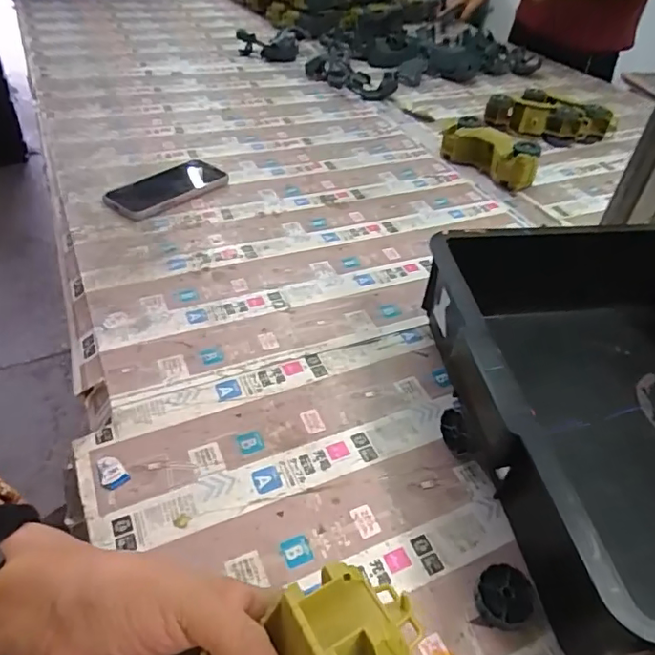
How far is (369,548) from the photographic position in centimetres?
38.0

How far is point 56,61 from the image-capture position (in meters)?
1.10

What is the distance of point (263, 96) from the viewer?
1.06 metres

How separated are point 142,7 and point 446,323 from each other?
59.23 inches

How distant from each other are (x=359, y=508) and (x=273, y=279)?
0.29 metres

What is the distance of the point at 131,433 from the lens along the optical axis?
0.43 meters

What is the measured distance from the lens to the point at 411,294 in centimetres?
58.8

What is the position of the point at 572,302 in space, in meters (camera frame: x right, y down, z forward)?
(0.258, -0.027, 0.562)

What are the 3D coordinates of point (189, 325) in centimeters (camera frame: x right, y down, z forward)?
(-13.7, -0.2, 53.0)

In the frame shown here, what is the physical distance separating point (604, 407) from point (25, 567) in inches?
18.47

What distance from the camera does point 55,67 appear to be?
3.548ft

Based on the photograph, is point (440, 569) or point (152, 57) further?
point (152, 57)

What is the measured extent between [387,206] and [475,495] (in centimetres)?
44.8

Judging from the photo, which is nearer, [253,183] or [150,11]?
[253,183]

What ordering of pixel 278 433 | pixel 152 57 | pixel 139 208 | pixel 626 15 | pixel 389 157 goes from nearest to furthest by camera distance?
pixel 278 433
pixel 139 208
pixel 389 157
pixel 152 57
pixel 626 15

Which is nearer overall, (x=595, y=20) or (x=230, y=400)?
(x=230, y=400)

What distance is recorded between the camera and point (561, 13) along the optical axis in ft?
4.81

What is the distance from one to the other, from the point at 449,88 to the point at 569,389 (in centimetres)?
88.4

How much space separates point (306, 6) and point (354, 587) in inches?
58.04

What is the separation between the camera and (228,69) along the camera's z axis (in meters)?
1.20

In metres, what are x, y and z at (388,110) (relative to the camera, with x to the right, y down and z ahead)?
(0.120, -0.430, 1.055)

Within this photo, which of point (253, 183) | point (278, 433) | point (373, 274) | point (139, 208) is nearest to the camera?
point (278, 433)

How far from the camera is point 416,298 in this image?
1.904 feet
